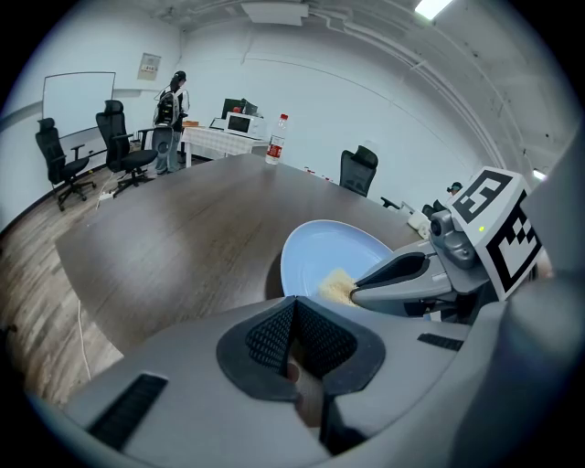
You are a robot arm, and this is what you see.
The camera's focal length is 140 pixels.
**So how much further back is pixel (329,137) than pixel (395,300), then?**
214.4 centimeters.

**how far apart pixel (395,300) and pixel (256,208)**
26.6 centimeters.

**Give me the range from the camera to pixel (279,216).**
28.1 centimeters.

